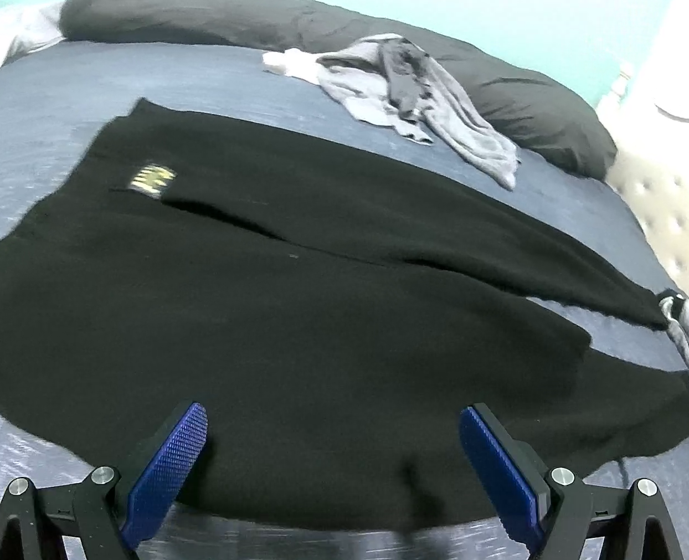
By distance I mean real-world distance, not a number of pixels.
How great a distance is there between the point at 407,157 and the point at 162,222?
38.2 cm

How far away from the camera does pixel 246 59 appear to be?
616 millimetres

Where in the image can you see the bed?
[26,111]

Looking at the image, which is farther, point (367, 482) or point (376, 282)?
point (376, 282)

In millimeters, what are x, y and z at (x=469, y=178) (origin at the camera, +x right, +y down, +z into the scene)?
(208, -171, 525)

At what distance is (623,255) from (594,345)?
1.743 feet

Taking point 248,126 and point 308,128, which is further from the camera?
point 308,128

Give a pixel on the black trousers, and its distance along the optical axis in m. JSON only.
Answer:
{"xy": [276, 288], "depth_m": 0.203}

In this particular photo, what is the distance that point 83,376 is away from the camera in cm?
12.3

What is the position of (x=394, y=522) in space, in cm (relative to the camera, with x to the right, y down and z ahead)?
(2.7, 12.2, 14.1)

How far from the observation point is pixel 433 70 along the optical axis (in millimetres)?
729

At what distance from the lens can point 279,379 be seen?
0.540 feet

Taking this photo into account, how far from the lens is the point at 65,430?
109mm

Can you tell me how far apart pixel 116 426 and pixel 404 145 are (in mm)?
526

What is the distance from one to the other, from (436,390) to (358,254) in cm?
11.0

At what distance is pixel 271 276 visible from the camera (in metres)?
0.208

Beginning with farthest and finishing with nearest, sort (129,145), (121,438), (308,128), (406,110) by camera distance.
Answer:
1. (406,110)
2. (308,128)
3. (129,145)
4. (121,438)

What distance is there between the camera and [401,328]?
0.209 m

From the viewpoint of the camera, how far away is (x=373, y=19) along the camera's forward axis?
76.0 cm
